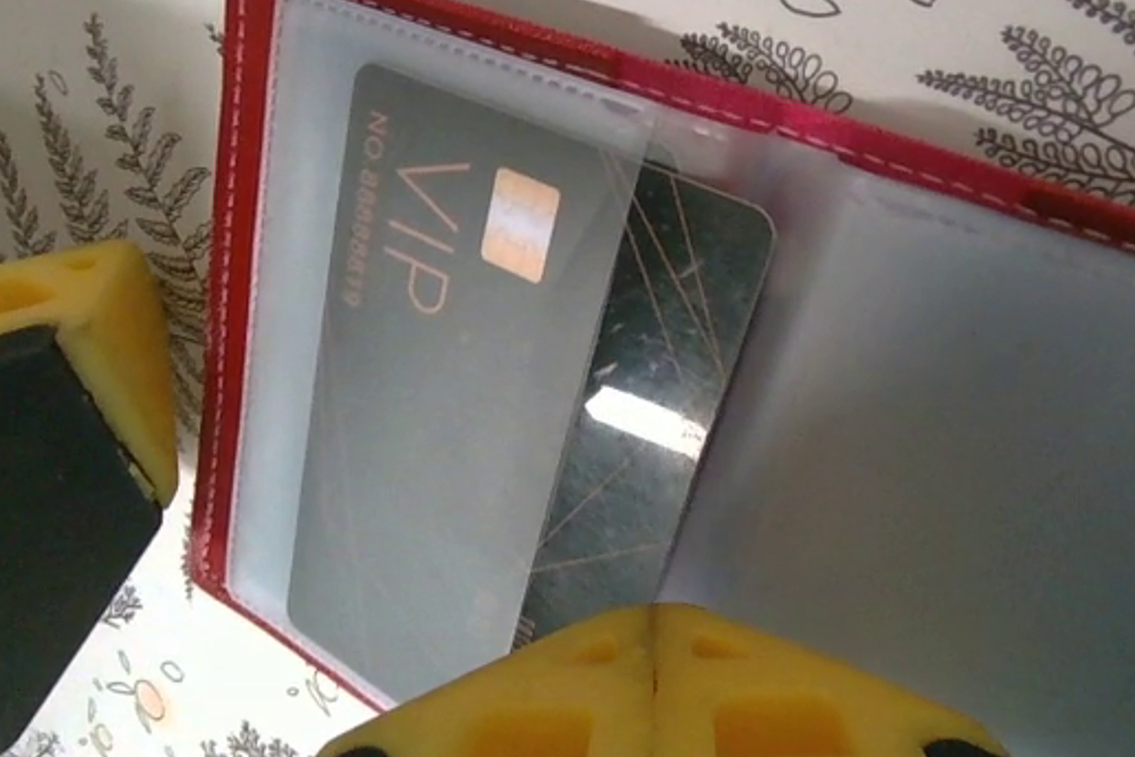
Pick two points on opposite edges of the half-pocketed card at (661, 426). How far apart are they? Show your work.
True size ≈ 1.5 cm
Edge pixels: (580, 404), (706, 438)
Size in the image = √((706 − 580)² + (438 − 404)²) = 131 px
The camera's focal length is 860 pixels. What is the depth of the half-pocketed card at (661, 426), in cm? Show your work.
Depth = focal length × true size / size in the image = 860 × 1.5 / 131 = 9.8 cm
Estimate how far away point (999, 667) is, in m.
0.085
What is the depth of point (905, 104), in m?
0.083
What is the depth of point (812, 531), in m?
0.091
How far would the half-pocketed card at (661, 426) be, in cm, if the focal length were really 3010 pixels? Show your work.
Depth = focal length × true size / size in the image = 3010 × 1.5 / 131 = 34.5 cm
